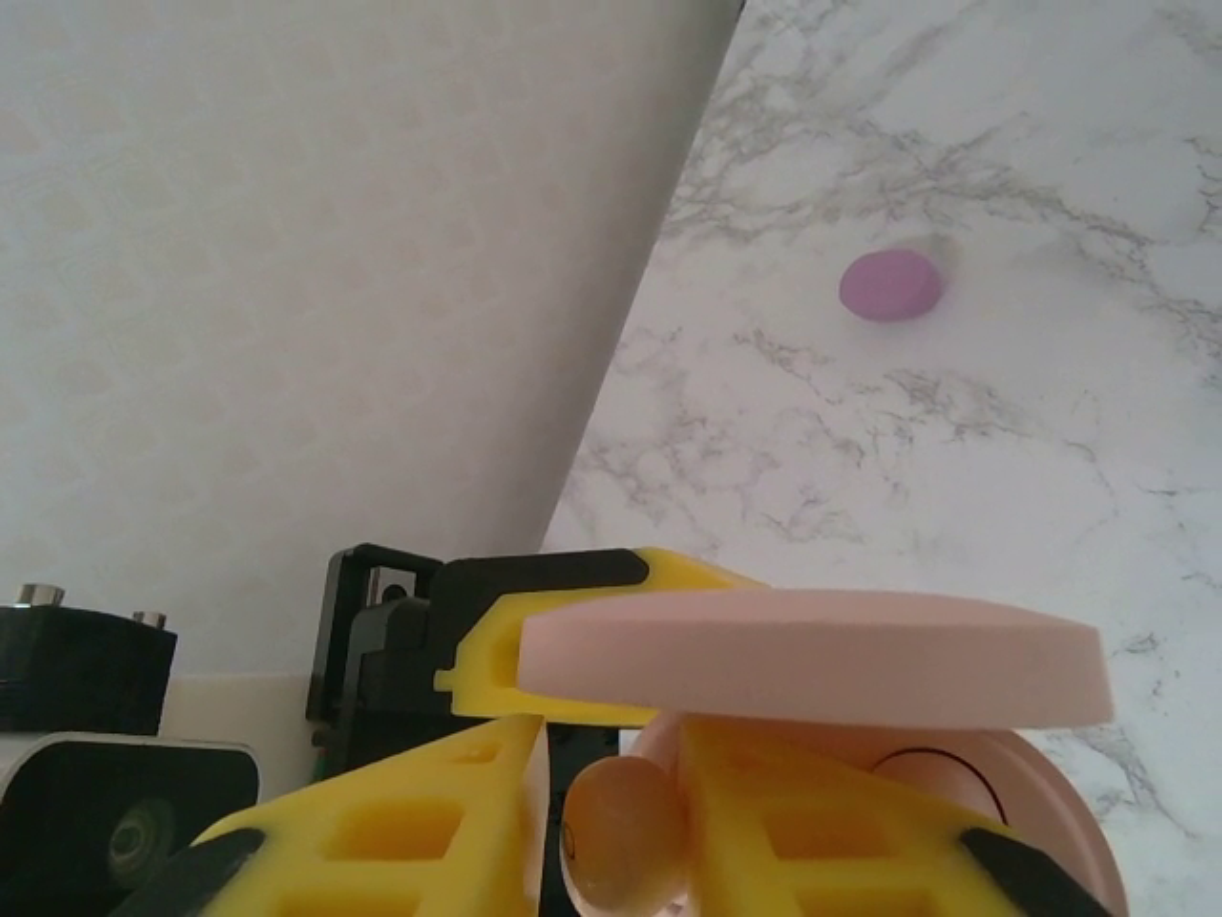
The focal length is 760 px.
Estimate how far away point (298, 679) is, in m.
0.14
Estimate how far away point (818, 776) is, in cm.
7.4
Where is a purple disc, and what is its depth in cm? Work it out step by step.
Location: (892, 285)
Edge pixels: (841, 284), (940, 284)
Size in the image = 940 - 841 = 99 px
Actual size ≈ 6.0 cm
Depth = focal length × actual size / size in the image = 760 × 6.0 / 99 = 46.1 cm
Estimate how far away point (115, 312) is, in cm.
51.3
